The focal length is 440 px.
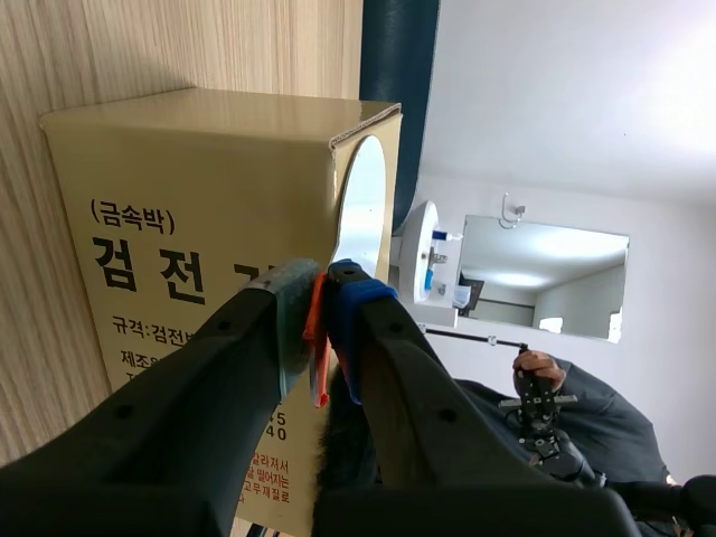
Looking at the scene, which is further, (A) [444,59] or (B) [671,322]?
(B) [671,322]

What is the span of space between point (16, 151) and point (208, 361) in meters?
0.12

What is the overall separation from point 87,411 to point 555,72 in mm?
1871

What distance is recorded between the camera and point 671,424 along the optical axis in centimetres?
230.5

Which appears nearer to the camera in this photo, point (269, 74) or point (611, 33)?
point (269, 74)

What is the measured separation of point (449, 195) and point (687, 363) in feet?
5.32

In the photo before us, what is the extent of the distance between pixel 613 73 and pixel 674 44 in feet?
0.69

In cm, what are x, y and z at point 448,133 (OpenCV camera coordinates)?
(43.8, -69.3, 229.2)

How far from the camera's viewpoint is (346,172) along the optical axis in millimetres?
130

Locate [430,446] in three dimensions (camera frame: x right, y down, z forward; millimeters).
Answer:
(9, 25, 60)

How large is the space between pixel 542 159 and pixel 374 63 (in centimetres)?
205.8

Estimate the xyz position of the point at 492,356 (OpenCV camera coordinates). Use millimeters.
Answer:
(699, 494, 2384)

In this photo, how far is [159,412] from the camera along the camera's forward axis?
6.3 cm

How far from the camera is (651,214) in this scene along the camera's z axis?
248.2 cm

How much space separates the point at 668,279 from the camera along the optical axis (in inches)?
95.11

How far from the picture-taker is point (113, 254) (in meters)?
0.15

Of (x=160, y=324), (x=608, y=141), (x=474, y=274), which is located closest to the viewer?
(x=160, y=324)

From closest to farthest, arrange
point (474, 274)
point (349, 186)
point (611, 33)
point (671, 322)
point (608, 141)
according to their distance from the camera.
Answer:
point (349, 186)
point (611, 33)
point (608, 141)
point (671, 322)
point (474, 274)

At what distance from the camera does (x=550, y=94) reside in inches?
70.47

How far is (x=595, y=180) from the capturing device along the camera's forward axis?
241.6 centimetres

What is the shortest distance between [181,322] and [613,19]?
1666mm

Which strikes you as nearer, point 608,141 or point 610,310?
point 608,141

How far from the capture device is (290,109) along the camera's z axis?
6.61 inches
